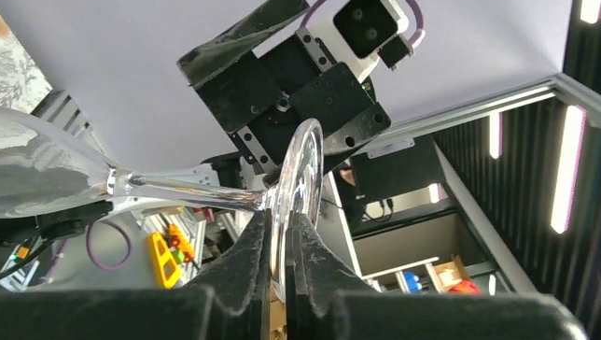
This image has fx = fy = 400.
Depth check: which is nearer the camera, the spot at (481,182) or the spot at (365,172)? spot at (365,172)
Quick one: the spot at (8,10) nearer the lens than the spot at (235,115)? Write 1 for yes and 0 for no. 0
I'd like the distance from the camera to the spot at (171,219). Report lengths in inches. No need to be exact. 39
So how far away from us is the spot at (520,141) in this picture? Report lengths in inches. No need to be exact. 138
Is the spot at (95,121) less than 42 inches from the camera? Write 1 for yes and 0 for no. 1
